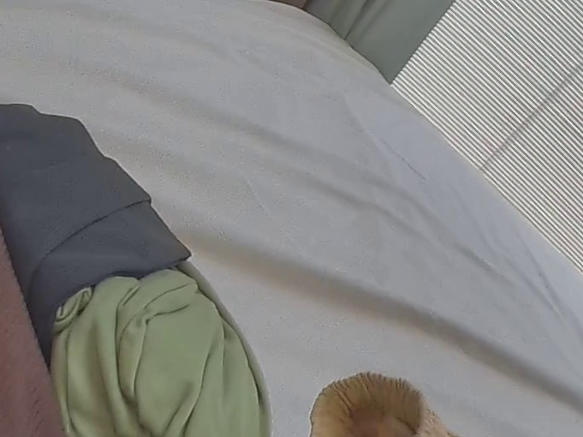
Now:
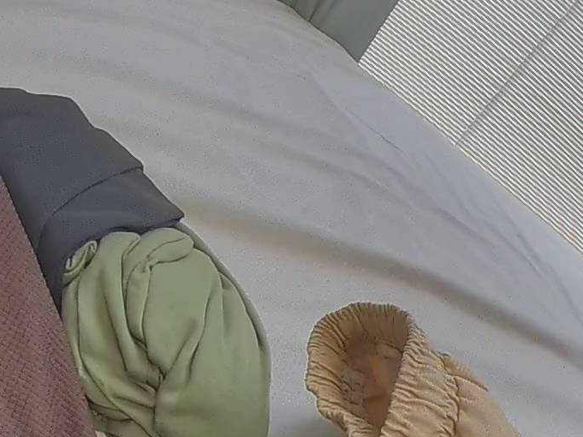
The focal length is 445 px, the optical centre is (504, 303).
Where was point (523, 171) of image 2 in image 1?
[547, 203]
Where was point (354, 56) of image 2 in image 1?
[387, 77]
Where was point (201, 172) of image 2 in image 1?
[214, 201]
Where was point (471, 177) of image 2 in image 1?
[494, 209]
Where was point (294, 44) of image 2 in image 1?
[324, 61]
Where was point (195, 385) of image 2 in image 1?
out of view
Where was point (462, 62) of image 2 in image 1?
[493, 90]
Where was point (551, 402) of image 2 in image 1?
out of view
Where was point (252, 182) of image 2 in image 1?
[267, 213]
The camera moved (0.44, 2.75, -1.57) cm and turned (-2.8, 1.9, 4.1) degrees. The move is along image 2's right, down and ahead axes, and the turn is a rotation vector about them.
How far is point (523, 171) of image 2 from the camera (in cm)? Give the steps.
In image 1: (547, 203)
Lens distortion: small
With the camera's turn undone = (547, 203) rotated by (2.8, -1.9, -4.1) degrees = (524, 178)
Disparity in y = 178 - 171 = 7 px, too small to triangulate
Depth by eye ≈ 118.8 cm
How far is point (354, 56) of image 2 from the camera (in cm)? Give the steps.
In image 1: (387, 77)
Lens distortion: too large to triangulate
Depth by eye ≈ 94.4 cm
